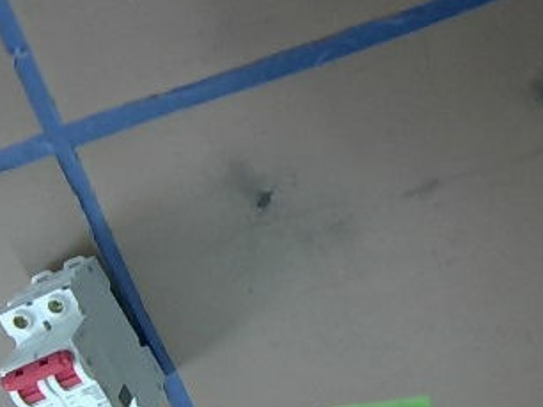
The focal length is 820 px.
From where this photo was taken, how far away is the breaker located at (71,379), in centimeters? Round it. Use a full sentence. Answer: The range from the camera to the breaker located at (71,379) is 37 centimetres.
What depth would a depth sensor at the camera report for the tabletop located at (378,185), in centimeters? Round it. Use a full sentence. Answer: The range from the camera to the tabletop located at (378,185) is 39 centimetres.
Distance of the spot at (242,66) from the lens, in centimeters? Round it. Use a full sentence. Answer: From the lens, the spot at (242,66) is about 38 centimetres away.
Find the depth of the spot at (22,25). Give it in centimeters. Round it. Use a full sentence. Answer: The distance between the camera and the spot at (22,25) comes out to 38 centimetres.
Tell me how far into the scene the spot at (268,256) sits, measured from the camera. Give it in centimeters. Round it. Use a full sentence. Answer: The depth of the spot at (268,256) is 41 centimetres.
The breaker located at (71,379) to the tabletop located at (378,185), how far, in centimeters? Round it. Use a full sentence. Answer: The distance of the breaker located at (71,379) from the tabletop located at (378,185) is about 17 centimetres.
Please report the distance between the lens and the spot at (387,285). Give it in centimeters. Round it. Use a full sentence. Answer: Along the camera's viewing axis, the spot at (387,285) is 41 centimetres out.
